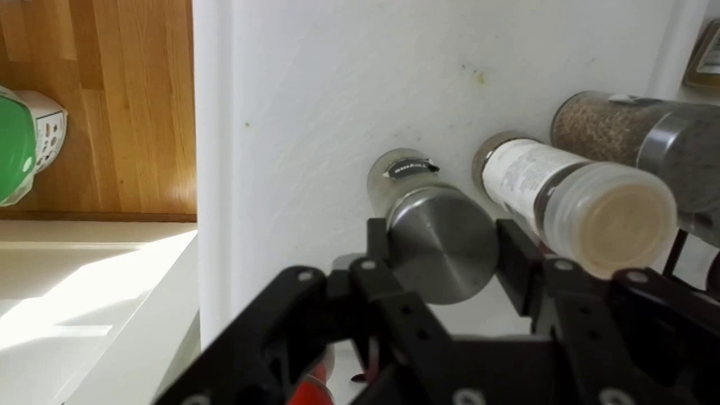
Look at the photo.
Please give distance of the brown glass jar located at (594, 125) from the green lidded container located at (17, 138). 118.4 cm
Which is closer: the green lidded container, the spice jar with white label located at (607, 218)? the spice jar with white label
